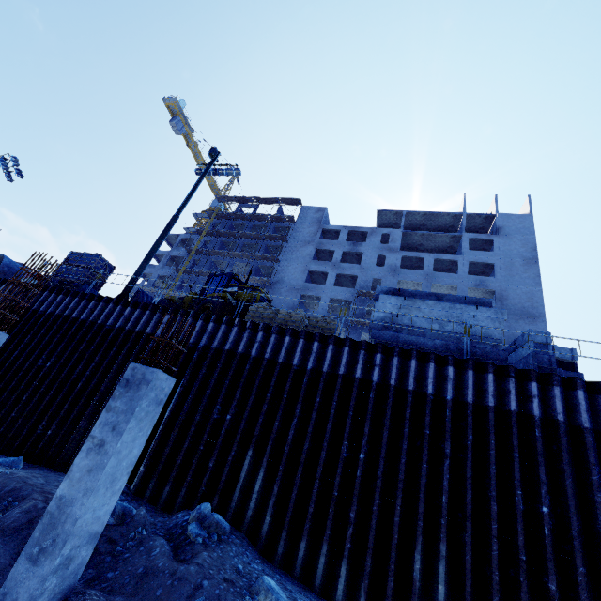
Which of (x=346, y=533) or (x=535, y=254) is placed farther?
(x=535, y=254)

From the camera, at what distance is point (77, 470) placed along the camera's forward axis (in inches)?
181

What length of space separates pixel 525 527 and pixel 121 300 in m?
14.8

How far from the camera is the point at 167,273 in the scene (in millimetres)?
44844

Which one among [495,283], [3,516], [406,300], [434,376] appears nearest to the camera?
[3,516]

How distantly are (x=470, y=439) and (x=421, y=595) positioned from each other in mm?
3448

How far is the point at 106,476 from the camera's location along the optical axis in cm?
457

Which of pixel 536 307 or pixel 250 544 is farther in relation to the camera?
pixel 536 307

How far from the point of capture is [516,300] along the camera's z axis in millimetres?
33875

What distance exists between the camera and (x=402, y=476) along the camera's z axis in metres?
7.43

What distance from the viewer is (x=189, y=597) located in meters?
4.71

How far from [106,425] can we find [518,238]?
46354 millimetres

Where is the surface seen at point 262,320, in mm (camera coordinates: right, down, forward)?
(-1526, 810, 12055)

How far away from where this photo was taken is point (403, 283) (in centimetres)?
3950

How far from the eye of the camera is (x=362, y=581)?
656 cm

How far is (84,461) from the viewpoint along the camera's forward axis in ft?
15.3

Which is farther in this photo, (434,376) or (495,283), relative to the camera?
(495,283)

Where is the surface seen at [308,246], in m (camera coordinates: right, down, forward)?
(1.18, -7.99, 44.47)

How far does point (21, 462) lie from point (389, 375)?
11388 mm

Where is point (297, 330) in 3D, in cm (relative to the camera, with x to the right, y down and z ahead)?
(-11, 102, 1034)

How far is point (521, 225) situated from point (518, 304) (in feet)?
40.4

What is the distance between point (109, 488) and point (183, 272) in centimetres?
4458

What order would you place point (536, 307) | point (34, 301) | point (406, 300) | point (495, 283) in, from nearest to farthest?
1. point (406, 300)
2. point (34, 301)
3. point (536, 307)
4. point (495, 283)
